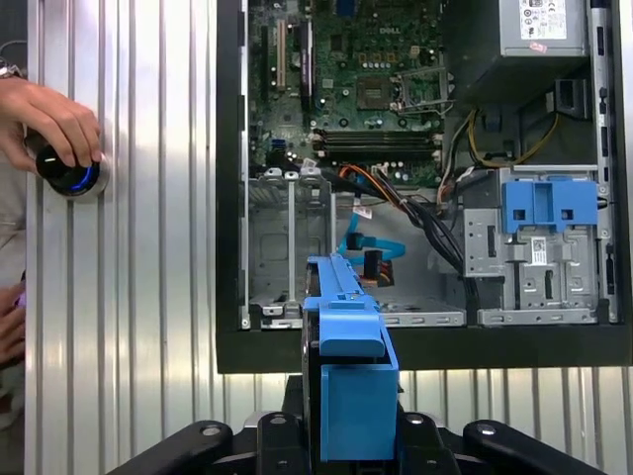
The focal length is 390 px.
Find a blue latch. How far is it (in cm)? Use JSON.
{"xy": [557, 203], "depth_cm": 33.9}
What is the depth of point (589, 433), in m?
0.503
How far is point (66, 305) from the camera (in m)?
0.500
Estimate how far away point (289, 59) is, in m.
0.495
